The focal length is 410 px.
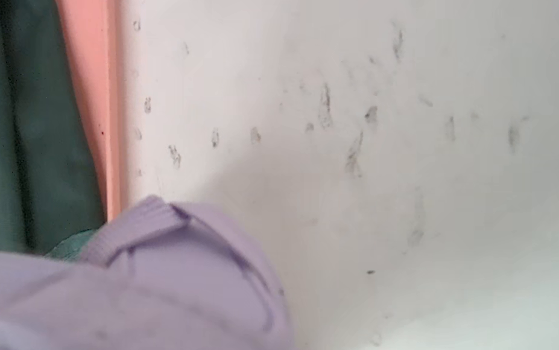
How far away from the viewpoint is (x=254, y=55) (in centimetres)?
16.5

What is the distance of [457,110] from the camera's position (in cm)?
15.3

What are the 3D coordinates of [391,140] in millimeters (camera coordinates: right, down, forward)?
(35, -9, 154)

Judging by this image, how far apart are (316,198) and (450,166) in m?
0.041

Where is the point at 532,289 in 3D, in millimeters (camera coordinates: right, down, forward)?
(72, 33, 141)

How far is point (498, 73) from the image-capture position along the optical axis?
0.504ft

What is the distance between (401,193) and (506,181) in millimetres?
28

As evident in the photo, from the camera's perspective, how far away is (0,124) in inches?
6.16

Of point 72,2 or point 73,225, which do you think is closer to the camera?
point 73,225

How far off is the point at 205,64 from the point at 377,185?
0.253ft

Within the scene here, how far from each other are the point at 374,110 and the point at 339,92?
0.043 feet

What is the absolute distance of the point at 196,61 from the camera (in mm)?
168

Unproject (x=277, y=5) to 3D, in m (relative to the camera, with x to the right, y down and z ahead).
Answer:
(-0.003, -0.058, 0.168)

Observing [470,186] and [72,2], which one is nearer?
[470,186]

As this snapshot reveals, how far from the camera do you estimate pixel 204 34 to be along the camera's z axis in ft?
0.555

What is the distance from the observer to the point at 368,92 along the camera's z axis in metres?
0.158

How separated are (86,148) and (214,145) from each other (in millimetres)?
52

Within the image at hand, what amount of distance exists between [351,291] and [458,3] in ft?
0.303

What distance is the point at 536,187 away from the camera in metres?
0.146

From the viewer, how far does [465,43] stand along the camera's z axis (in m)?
0.157
